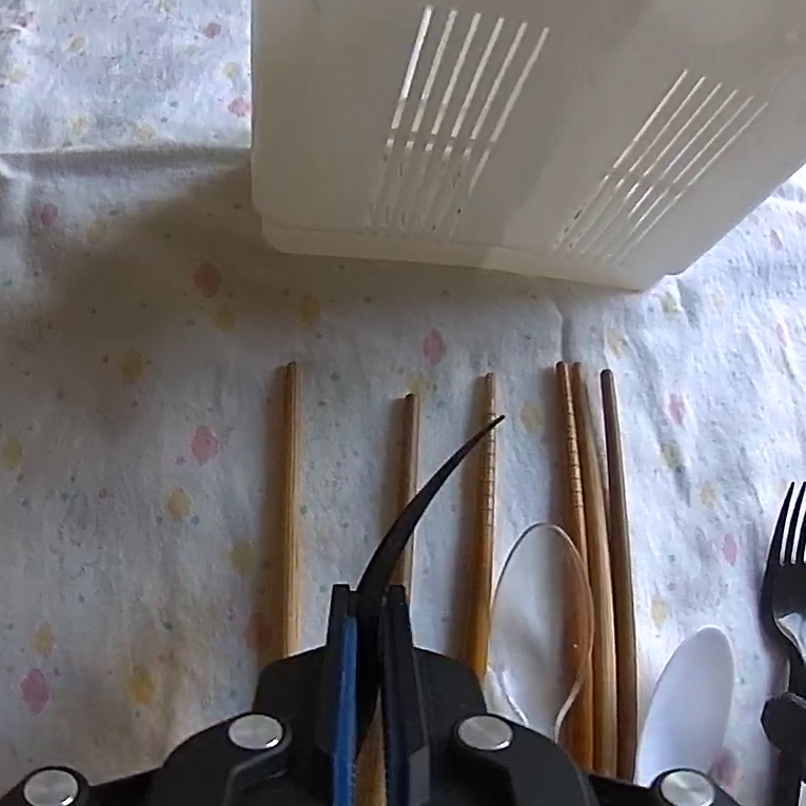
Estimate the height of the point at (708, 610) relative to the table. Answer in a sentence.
It's 0.0 cm up.
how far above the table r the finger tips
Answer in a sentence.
I'd estimate 3.1 cm.
